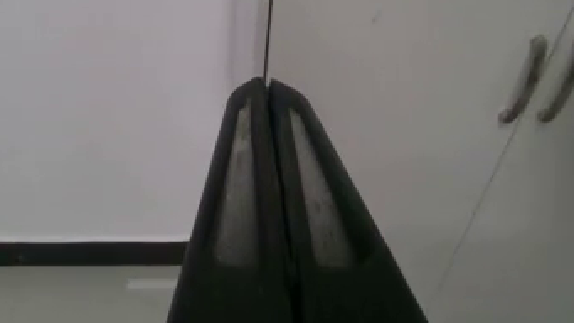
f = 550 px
Ranking the spot at pixel (261, 10) and the spot at pixel (148, 29) by distance from the camera, which comes out farther?
Answer: the spot at pixel (148, 29)
Are the camera and the spot at pixel (56, 21) separated by more than 30 centimeters?
Answer: yes
From this vantage point, how far off is the spot at pixel (276, 69)? (Unit: cm)
Answer: ~43.8 centimeters
What distance separates the spot at pixel (88, 63) from the camera? (Unit: cm)
Answer: ~71.7 centimeters
Can you tell how far the spot at pixel (411, 133) is from the camera? (Unit: cm)
Answer: ~51.5 centimeters
